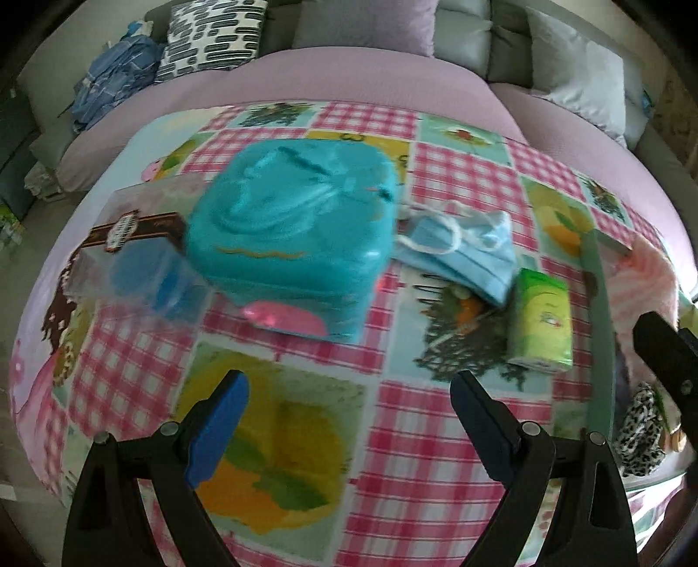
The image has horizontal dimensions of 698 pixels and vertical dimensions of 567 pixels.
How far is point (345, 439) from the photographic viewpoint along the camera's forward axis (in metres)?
0.132

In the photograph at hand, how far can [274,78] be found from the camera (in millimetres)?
381

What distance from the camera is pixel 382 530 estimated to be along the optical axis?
0.349 feet

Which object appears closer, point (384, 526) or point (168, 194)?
point (384, 526)

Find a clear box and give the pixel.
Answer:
(131, 257)

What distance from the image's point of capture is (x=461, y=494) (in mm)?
114

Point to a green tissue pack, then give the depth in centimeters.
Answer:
(541, 319), 13.5 centimeters

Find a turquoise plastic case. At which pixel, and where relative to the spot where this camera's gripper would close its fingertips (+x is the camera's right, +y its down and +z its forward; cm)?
[297,236], offset (-1.6, -5.5, -4.8)

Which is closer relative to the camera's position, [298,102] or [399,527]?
[399,527]

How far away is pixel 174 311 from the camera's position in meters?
0.149

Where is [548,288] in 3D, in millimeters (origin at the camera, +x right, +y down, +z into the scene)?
(135, -8, 144)

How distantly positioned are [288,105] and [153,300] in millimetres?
324

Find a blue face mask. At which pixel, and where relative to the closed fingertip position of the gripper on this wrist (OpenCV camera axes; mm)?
[471, 253], offset (80, -65, 28)

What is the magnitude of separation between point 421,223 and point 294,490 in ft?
0.598

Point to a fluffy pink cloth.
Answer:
(641, 288)

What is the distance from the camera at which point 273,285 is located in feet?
0.276

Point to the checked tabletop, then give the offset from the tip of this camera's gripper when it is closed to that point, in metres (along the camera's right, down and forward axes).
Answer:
[419,441], offset (0.040, 0.043, 0.000)

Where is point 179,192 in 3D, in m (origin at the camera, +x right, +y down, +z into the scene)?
(-0.103, -0.065, 0.130)

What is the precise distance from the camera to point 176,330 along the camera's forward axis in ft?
0.524

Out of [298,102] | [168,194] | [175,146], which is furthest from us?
[298,102]

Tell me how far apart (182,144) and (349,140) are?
22.5 cm

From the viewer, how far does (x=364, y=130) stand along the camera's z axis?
0.842ft

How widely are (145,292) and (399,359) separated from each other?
0.149 meters
